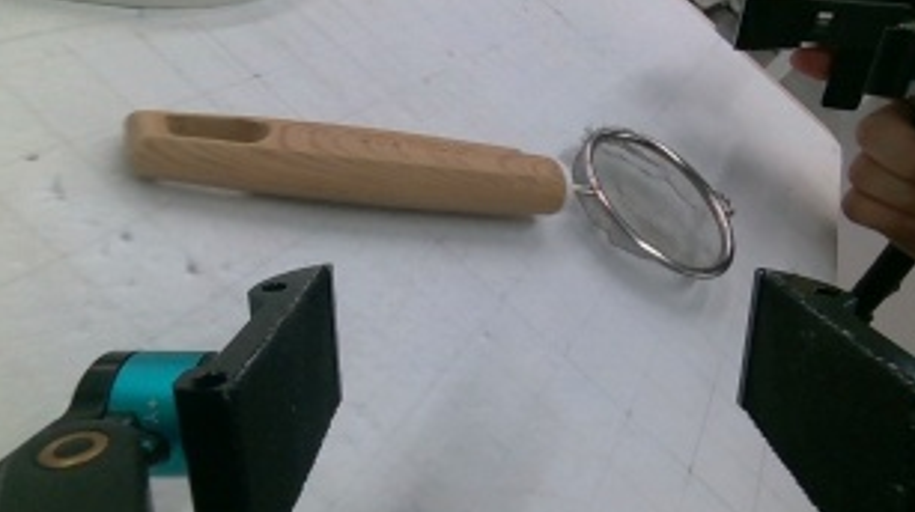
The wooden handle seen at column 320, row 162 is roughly 1.8 cm across.
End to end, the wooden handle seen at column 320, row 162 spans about 11.8 cm.
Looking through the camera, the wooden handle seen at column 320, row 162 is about 15.6 cm away.
